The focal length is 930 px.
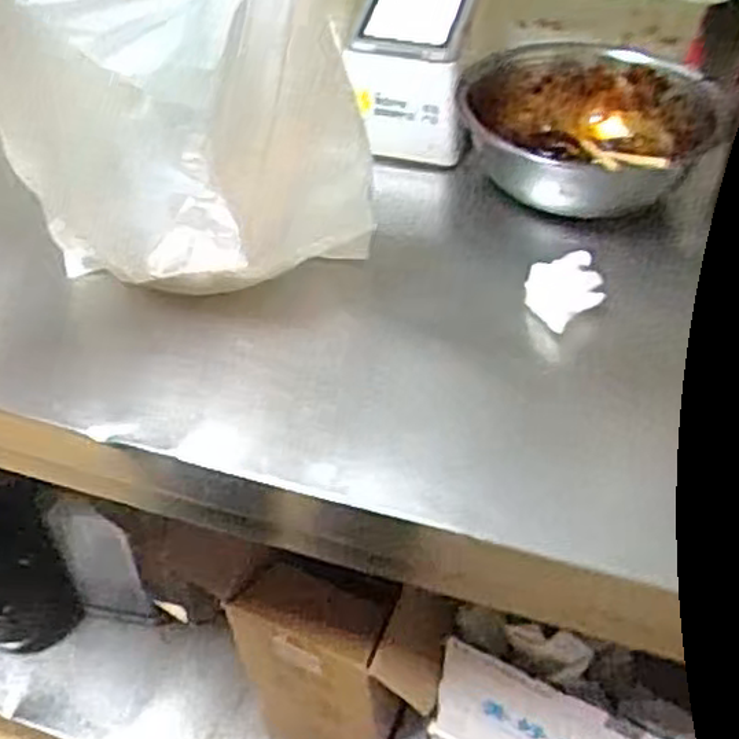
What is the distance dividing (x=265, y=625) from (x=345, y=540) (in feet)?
1.09

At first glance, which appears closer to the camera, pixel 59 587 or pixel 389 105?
pixel 389 105

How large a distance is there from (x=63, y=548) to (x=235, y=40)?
0.76 meters

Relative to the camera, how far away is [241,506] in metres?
0.51

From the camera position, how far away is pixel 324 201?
531 mm

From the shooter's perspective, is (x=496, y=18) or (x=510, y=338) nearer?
(x=510, y=338)

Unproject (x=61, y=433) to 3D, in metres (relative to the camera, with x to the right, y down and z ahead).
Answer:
(-0.170, 0.035, 0.509)

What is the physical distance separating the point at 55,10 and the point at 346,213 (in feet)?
0.65

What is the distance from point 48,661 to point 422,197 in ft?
2.37

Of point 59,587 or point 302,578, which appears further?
point 59,587

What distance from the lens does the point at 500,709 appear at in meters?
0.74

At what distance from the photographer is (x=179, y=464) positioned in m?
0.49

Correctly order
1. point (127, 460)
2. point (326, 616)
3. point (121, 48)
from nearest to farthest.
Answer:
1. point (121, 48)
2. point (127, 460)
3. point (326, 616)

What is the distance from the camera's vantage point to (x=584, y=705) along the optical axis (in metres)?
0.71

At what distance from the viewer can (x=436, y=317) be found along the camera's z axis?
1.928 ft

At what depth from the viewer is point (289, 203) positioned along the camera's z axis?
0.52m

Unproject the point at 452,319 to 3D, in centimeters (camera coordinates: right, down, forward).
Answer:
(5.2, -3.1, 58.5)

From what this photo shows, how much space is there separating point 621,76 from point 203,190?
1.313ft

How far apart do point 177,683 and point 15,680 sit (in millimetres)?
189

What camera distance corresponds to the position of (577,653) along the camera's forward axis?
0.70 metres

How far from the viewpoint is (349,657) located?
2.500 feet

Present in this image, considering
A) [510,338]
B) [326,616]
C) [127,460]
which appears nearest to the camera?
[127,460]

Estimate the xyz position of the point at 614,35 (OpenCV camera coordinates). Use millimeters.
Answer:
(197, -269, 752)
